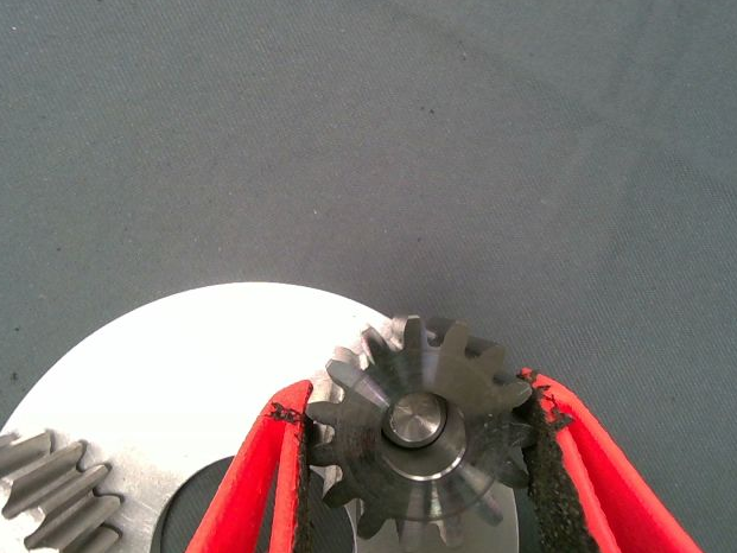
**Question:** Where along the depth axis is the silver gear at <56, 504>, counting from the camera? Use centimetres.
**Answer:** 10.0 centimetres from the camera.

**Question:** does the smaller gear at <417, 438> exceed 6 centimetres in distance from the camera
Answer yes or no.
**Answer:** Yes.

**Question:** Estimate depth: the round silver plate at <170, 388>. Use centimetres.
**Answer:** Somewhere near 11.9 centimetres.

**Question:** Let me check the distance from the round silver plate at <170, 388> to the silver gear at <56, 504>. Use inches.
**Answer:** Best guess: 1.3 inches.

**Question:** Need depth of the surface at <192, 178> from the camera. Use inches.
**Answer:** The depth is 5.0 inches.

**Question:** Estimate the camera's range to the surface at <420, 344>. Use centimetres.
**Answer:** About 8.0 centimetres from the camera.

